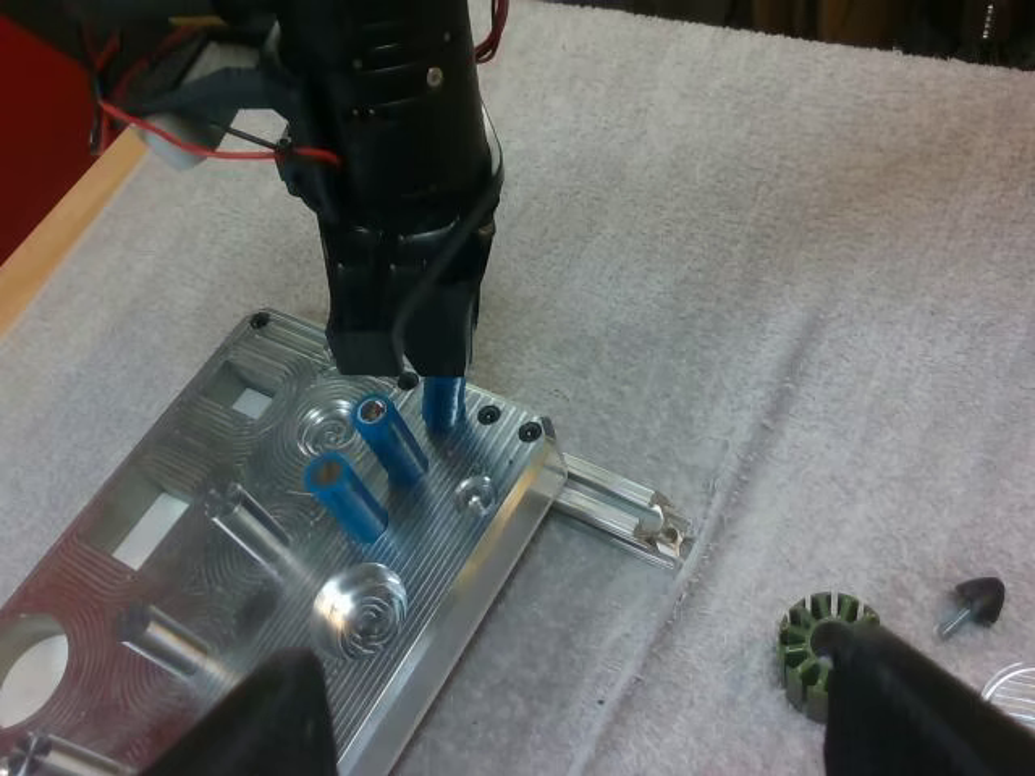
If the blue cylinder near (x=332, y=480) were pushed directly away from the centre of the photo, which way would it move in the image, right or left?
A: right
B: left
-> B: left
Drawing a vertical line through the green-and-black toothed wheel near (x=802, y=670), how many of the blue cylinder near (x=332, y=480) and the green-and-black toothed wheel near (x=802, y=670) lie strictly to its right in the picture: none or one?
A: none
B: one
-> A: none
